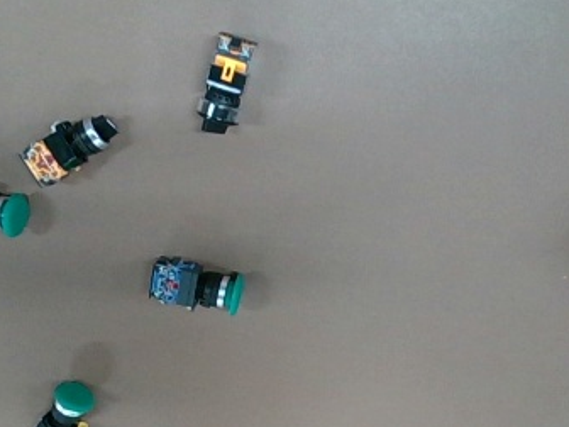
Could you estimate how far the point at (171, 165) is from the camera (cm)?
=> Somewhere near 57.1cm.
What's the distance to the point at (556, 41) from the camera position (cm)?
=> Approximately 53.6cm.
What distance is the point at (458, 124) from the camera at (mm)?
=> 554mm from the camera.
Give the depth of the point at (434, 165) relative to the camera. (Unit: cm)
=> It's 56.3cm away.
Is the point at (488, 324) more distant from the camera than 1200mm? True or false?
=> false
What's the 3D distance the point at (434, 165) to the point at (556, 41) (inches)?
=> ~5.3in
